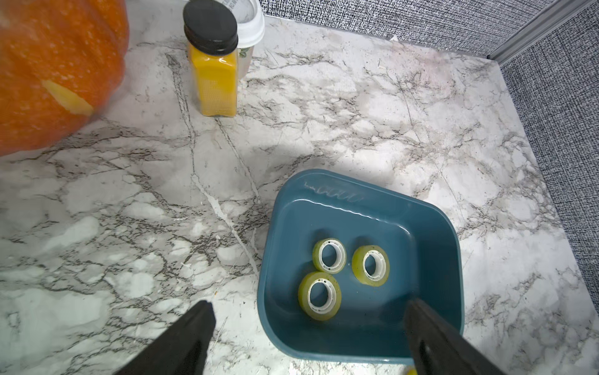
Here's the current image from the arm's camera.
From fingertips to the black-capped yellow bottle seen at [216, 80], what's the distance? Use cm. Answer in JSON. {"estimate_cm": 20.4}
